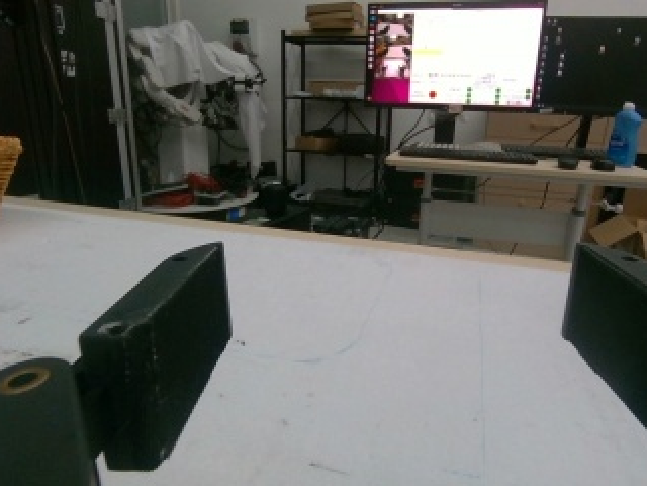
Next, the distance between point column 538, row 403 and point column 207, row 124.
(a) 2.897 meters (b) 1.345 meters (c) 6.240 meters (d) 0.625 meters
(a) 2.897 meters
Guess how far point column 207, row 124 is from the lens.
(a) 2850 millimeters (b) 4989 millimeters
(a) 2850 millimeters
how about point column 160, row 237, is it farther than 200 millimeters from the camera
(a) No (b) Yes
(b) Yes
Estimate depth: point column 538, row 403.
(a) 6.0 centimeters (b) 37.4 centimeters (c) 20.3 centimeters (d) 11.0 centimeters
(c) 20.3 centimeters
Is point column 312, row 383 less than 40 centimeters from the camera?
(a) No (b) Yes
(b) Yes
